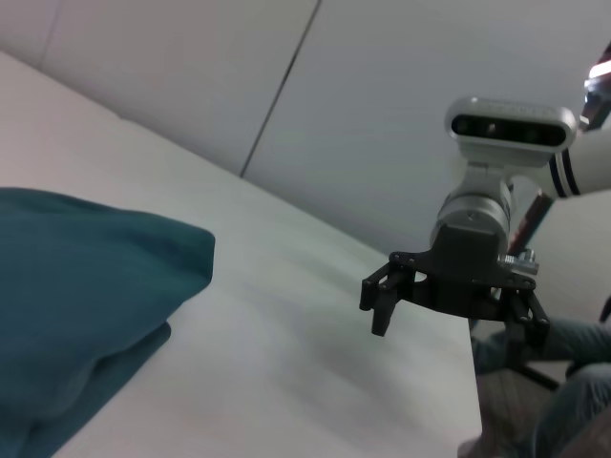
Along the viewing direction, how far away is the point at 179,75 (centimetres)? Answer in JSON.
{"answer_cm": 92.9}
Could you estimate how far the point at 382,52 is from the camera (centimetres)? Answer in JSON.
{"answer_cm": 85.4}
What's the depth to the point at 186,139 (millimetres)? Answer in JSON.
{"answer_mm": 944}
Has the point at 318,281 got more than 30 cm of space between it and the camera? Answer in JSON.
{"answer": true}
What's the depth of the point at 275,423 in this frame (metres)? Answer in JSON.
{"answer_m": 0.356}
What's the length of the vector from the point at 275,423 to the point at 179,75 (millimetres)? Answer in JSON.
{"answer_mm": 702}
